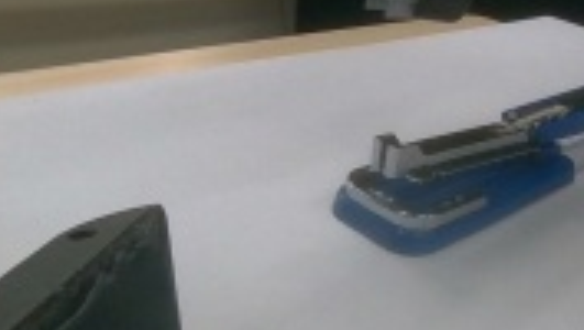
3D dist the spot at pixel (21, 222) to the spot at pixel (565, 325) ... 0.217 m
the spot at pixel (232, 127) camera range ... 0.407 m
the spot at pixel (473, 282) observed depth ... 0.276 m
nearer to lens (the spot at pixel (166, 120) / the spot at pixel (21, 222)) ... The spot at pixel (21, 222)
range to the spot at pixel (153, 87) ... 0.455 m
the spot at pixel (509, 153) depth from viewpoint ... 0.340 m
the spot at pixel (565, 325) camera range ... 0.251 m
